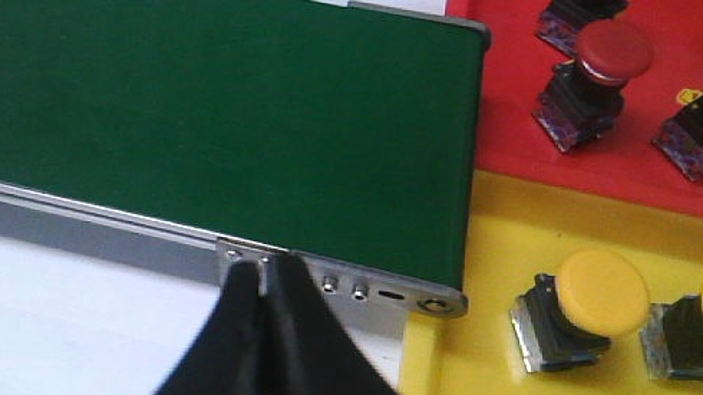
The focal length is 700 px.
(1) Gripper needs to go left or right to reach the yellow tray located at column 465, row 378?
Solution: right
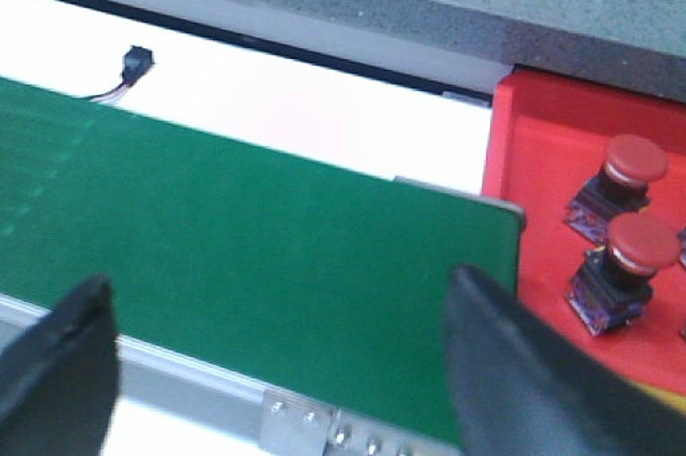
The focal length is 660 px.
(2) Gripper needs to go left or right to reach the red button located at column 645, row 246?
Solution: right
